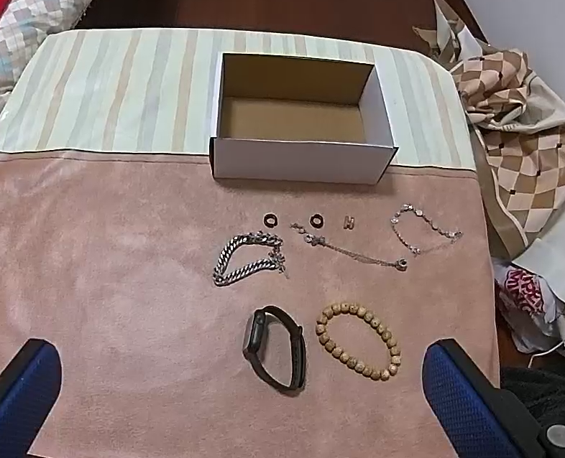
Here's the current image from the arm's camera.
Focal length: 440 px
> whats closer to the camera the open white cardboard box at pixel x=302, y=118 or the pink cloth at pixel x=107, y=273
The closer one is the pink cloth.
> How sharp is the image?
Slightly soft and grainy
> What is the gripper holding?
The gripper isn't holding anything.
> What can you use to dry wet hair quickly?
A hair dryer
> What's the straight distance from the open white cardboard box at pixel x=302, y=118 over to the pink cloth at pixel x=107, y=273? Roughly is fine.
~0.28 meters
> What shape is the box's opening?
Roughly rectangular
